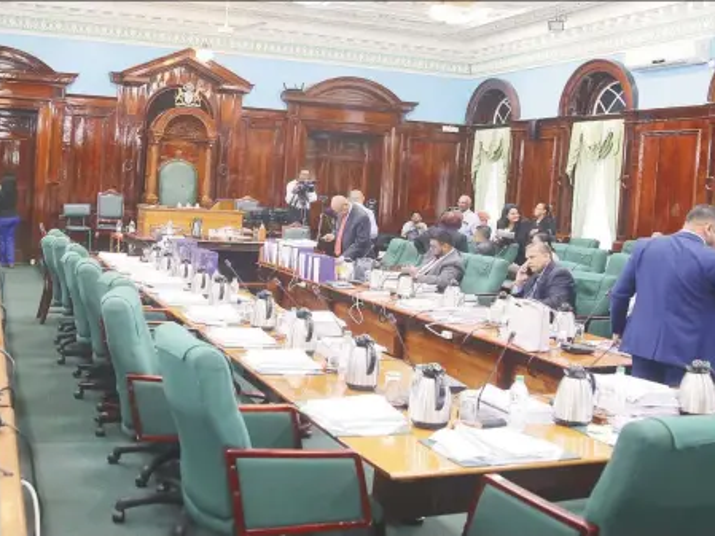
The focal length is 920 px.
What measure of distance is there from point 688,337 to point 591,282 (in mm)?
2531

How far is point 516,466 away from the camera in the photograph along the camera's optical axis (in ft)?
8.15

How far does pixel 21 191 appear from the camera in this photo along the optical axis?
1233 centimetres

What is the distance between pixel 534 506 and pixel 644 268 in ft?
6.89

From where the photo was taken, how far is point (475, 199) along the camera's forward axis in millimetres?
14192

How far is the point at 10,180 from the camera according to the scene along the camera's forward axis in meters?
10.9

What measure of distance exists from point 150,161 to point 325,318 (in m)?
9.01

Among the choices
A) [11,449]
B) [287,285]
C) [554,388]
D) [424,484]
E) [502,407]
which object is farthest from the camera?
[287,285]

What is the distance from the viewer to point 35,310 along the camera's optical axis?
27.0 feet

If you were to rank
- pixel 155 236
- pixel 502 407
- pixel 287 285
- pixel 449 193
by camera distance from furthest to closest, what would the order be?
pixel 449 193 → pixel 155 236 → pixel 287 285 → pixel 502 407

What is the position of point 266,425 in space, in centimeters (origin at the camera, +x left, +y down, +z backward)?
(28, 49, -286)

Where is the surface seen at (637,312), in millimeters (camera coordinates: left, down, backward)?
(-1212, 193, -4085)

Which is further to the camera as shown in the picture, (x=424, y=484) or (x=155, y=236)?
(x=155, y=236)

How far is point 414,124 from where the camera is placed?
554 inches

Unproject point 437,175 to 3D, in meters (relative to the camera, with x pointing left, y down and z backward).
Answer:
(-1.23, -1.43, -14.37)

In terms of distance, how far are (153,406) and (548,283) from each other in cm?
258

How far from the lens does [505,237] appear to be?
11073 mm

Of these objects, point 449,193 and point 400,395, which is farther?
point 449,193

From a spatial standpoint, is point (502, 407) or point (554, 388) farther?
point (554, 388)

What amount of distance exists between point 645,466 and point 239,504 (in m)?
1.01

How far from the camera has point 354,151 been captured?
14.0 metres

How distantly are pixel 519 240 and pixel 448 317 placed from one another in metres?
6.05

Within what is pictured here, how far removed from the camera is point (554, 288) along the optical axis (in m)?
5.11
